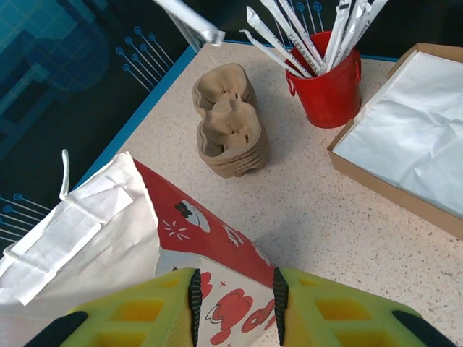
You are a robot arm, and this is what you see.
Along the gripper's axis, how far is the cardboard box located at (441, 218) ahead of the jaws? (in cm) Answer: about 18.6 centimeters
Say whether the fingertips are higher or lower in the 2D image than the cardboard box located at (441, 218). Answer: lower
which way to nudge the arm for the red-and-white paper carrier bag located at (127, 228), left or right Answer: left
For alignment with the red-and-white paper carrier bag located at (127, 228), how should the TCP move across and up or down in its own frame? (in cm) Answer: left by 11.5 centimeters; down by 11.1 centimeters
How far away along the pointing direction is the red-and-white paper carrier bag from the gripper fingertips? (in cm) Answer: about 17.8 centimeters
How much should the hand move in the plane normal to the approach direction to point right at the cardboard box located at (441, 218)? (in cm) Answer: right by 22.6 centimeters; down by 10.4 centimeters
